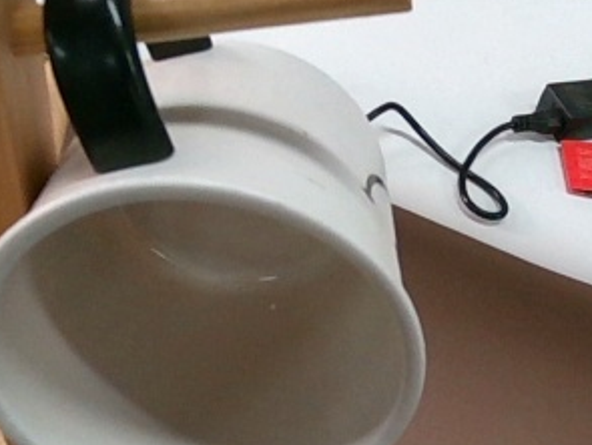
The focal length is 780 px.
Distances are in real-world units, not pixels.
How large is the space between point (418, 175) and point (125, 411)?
42.8 centimetres

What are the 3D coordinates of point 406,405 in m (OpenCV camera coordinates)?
(0.025, 0.041, 0.170)

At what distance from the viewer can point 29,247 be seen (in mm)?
151

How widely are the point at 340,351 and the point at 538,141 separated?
501 millimetres

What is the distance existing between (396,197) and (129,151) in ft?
1.462

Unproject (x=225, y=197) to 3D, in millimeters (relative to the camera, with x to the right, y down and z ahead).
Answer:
(-12, -4, 144)

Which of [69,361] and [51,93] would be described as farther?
[69,361]

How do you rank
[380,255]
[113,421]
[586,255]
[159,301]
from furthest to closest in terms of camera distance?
[586,255]
[159,301]
[113,421]
[380,255]

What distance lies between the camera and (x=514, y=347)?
49.6 centimetres

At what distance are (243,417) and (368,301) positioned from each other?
51mm

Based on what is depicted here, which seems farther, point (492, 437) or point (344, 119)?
point (492, 437)

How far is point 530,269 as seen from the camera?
54.1cm

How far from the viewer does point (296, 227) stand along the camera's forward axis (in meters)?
0.145

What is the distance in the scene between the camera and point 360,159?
0.615 ft

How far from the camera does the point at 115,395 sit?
0.677 ft

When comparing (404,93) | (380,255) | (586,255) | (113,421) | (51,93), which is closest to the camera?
(380,255)

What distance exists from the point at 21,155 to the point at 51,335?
1.84 inches

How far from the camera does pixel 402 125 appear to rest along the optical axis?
633 mm

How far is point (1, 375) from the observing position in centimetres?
17.2

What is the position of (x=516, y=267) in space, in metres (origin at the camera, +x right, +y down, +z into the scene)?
(0.157, 0.032, 0.540)

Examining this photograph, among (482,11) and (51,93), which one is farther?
(482,11)

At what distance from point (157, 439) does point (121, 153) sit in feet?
0.282

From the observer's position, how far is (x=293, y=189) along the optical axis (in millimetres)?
151
